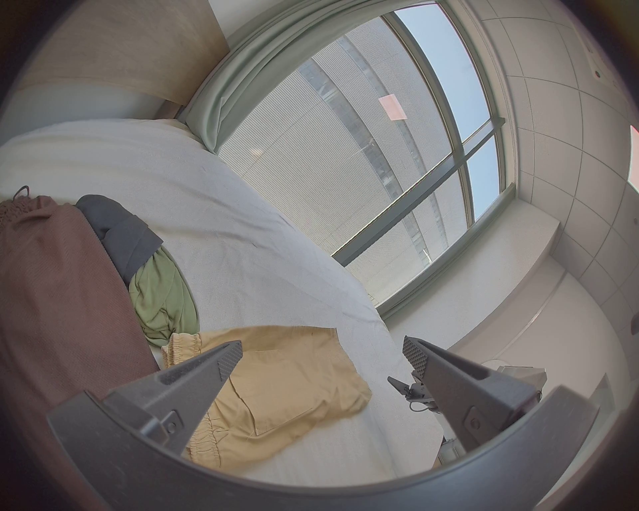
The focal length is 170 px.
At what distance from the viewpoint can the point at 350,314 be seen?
82.3 cm

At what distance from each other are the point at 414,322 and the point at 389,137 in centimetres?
190.4

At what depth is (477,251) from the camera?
5.259 feet

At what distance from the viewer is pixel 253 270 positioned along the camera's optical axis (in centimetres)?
44.6

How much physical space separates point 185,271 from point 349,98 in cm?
131.1

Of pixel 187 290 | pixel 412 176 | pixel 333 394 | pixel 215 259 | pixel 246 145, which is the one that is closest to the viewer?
pixel 187 290

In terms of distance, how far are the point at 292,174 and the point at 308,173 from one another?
111mm

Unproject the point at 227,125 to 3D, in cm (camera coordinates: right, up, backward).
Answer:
(-50.5, 71.0, -72.6)

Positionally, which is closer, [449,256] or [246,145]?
[246,145]

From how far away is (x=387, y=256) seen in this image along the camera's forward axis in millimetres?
1670

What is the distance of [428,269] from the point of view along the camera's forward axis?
1808 millimetres

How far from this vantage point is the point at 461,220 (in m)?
1.680

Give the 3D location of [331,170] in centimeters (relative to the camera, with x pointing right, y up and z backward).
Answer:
(8.6, 60.6, -114.3)

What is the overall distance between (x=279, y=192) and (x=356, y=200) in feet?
1.998

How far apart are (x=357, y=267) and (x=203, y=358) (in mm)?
1647

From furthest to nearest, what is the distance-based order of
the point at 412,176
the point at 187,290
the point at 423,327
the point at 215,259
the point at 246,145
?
the point at 423,327 → the point at 412,176 → the point at 246,145 → the point at 215,259 → the point at 187,290

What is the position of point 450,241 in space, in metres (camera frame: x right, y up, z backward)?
(1.597, 0.185, -1.792)

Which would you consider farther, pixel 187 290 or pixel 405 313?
pixel 405 313

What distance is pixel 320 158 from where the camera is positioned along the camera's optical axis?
1.074m

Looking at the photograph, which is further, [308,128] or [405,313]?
[405,313]

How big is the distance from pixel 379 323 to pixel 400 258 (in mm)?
841

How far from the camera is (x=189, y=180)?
43.3 cm

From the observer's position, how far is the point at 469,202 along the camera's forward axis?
154.6 cm
